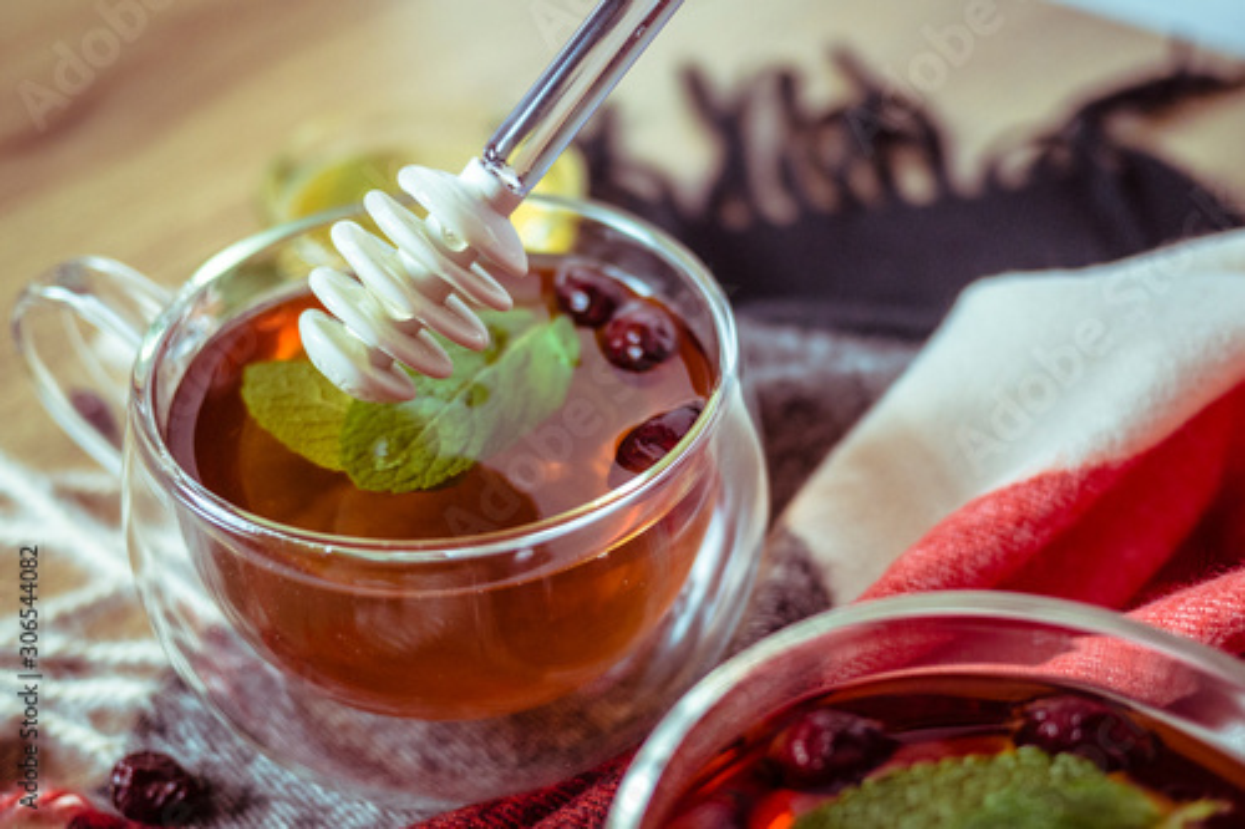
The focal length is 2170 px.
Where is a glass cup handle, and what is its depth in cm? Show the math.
Location: (85, 347)
Opposite edges: (85, 257), (95, 459)
Size in the image = √((95 - 85)² + (459 - 257)²) = 202 px
Real size ≈ 3.6 cm
Depth = focal length × real size / size in the image = 2170 × 3.6 / 202 = 38.7 cm
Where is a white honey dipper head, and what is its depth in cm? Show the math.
Location: (414, 282)
Opposite edges: (332, 382), (499, 180)
Size in the image = √((499 - 332)² + (382 - 180)²) = 262 px
Real size ≈ 3.8 cm
Depth = focal length × real size / size in the image = 2170 × 3.8 / 262 = 31.5 cm
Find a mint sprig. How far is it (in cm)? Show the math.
Location: (429, 416)
Opposite edges: (275, 436), (571, 377)
Size in the image = √((571 - 275)² + (436 - 377)²) = 302 px
Real size ≈ 4.6 cm
Depth = focal length × real size / size in the image = 2170 × 4.6 / 302 = 33.1 cm
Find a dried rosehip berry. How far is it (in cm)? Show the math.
Location: (827, 750)
Opposite edges: (768, 758), (895, 740)
Size in the image = √((895 - 768)² + (758 - 740)²) = 128 px
Real size ≈ 1.7 cm
Depth = focal length × real size / size in the image = 2170 × 1.7 / 128 = 28.8 cm
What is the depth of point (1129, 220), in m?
0.450
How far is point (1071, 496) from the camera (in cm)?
36.3
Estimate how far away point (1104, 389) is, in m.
0.378
